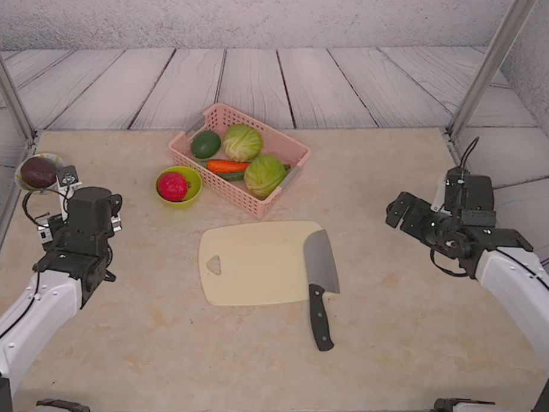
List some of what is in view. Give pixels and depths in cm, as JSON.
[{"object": "dark brown fruit", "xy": [37, 172], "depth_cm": 106.5}, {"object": "pink perforated plastic basket", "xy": [233, 196], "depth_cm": 104.9}, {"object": "orange carrot", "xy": [215, 166], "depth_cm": 111.2}, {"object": "dark green avocado", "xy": [205, 145], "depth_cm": 114.5}]
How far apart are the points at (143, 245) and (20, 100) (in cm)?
52.2
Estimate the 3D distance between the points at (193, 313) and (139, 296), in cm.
11.9
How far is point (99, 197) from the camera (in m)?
0.669
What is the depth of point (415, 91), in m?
1.178
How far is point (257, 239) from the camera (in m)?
1.015
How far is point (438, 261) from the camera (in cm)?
98.3
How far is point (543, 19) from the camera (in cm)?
93.8
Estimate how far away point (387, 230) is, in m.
1.033
